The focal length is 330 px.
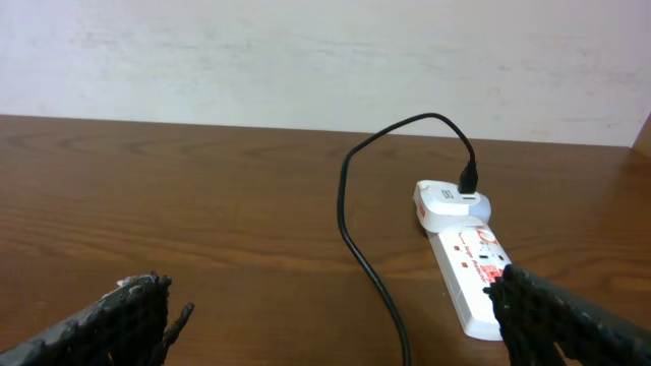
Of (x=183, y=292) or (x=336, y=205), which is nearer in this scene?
(x=183, y=292)

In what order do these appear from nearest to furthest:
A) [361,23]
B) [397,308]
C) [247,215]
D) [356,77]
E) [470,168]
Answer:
[397,308], [470,168], [247,215], [361,23], [356,77]

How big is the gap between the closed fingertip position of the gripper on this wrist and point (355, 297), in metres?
0.217

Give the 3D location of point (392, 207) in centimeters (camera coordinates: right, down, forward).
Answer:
(8.8, 3.3, 41.8)

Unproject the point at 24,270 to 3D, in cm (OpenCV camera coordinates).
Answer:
(-28.3, 8.5, 31.1)

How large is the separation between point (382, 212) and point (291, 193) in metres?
0.121

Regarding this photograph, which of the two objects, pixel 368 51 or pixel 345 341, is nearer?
pixel 345 341

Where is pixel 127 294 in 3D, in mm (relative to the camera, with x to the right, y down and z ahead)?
(-48, 28, 81)

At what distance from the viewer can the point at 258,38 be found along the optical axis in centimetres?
54.6

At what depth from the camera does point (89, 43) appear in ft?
1.817

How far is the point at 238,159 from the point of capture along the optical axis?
513mm

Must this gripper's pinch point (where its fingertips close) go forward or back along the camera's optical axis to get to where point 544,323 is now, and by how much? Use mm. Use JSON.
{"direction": "back", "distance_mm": 20}

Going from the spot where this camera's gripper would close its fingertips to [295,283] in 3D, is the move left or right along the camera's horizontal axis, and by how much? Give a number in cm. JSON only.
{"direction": "left", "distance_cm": 2.5}

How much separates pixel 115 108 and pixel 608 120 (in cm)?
91.1

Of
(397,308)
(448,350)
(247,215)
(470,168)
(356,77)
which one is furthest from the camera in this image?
(356,77)

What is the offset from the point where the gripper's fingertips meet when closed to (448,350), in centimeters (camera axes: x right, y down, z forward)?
(9.9, 9.8, 16.2)

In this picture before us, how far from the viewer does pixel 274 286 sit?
1.005 feet

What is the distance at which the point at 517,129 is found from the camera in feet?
2.013

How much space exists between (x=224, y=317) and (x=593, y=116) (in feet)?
2.288

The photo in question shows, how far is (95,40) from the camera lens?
551mm

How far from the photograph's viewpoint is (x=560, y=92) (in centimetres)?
57.4

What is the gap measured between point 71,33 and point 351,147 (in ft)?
1.661

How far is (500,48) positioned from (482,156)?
180mm

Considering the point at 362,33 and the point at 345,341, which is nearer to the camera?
the point at 345,341

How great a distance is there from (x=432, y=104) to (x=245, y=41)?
344 mm

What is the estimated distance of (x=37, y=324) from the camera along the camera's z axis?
26.4 cm

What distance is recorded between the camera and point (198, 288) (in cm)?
30.1
